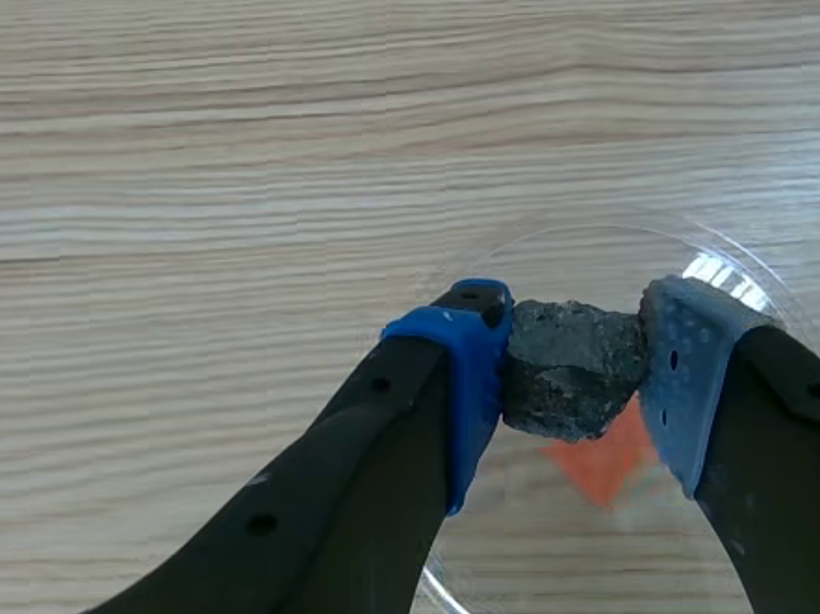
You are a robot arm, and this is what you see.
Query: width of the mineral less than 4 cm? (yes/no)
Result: Yes
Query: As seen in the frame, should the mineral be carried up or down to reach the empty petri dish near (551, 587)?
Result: Down
